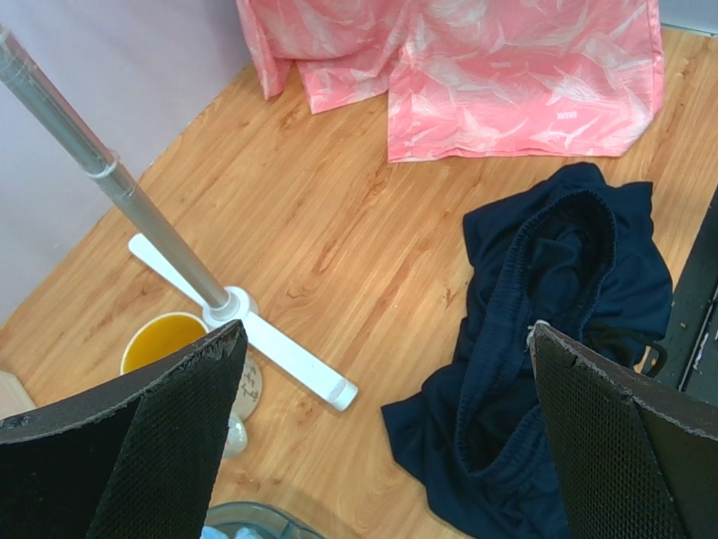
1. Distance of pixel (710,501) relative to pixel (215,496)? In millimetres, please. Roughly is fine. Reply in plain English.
The direct distance between pixel (215,496) and pixel (710,501) works out to 507 mm.
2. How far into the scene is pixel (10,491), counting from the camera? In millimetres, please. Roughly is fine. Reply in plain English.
From the lens, pixel (10,491) is about 60 mm away.
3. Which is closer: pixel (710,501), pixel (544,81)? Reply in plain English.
Out of pixel (710,501) and pixel (544,81), closest to the camera is pixel (710,501).
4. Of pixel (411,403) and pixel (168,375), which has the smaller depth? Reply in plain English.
Of pixel (168,375) and pixel (411,403), the one nearer the lens is pixel (168,375).
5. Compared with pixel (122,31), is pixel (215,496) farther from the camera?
No
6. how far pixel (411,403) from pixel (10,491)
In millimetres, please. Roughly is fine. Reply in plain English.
Between pixel (411,403) and pixel (10,491), the distance is 440 mm.
